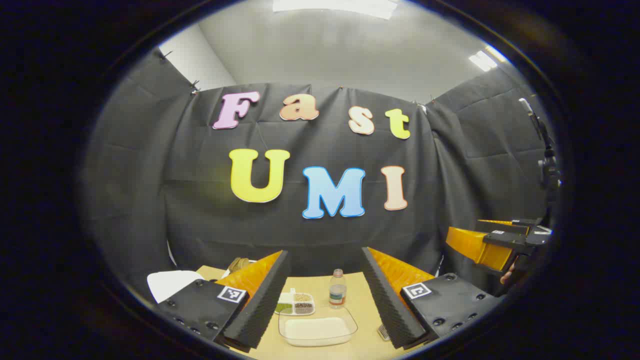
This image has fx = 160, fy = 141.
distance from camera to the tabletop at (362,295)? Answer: It's 55.3 cm away.
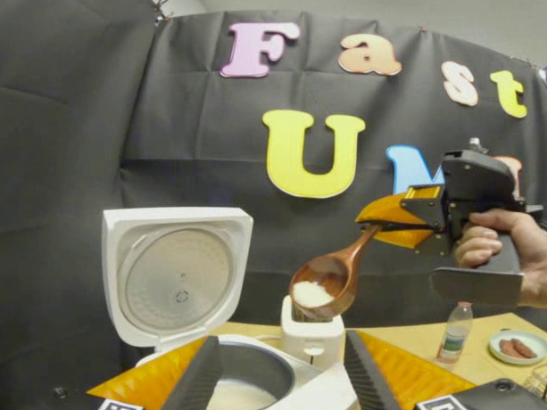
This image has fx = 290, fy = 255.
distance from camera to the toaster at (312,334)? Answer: It's 51.9 cm away.
